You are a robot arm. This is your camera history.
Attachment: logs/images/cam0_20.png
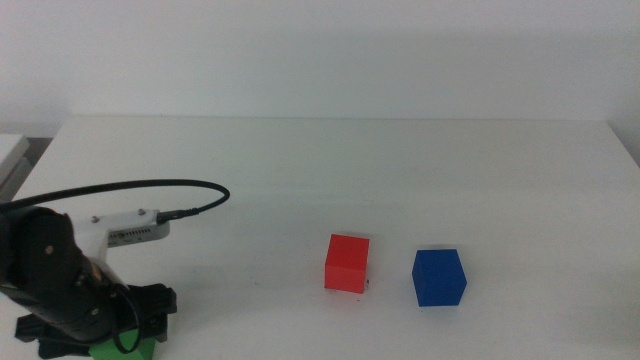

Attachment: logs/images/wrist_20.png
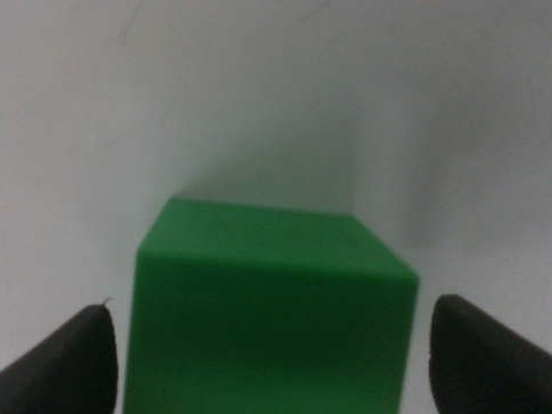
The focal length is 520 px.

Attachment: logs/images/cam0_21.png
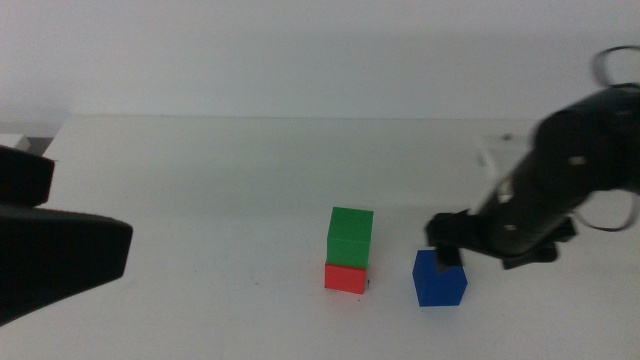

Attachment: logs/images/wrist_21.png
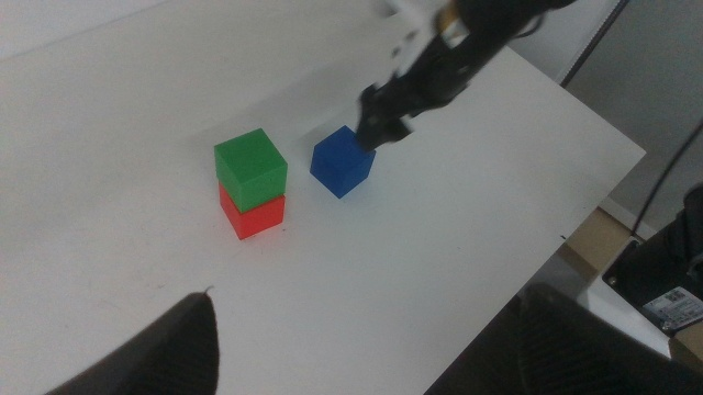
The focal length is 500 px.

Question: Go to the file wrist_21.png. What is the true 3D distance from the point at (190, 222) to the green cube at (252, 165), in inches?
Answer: It comes to 4.8 in.

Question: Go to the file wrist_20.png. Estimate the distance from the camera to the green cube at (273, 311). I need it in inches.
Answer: Roughly 3.9 in from the viewpoint.

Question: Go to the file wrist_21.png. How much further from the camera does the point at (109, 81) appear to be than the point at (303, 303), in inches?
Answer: 4.6 in more distance.

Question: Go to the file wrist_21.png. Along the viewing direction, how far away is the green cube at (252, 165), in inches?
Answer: I'd estimate 17.6 in.

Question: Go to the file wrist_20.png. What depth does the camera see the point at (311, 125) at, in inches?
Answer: Its depth is about 5.5 in.

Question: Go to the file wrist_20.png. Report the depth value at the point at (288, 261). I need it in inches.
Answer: 4.0 in.

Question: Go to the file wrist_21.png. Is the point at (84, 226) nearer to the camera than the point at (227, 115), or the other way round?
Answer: The point at (84, 226), by the look of it.

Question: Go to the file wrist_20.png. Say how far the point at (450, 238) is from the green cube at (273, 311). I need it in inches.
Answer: My estimate is 2.8 in.

